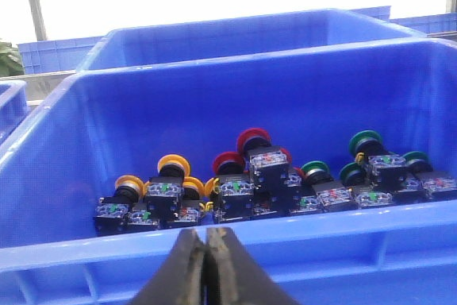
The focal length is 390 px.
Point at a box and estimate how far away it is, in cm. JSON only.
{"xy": [168, 44], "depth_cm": 73.9}
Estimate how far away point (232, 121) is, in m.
0.470
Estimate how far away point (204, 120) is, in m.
0.467
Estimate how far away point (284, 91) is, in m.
0.457
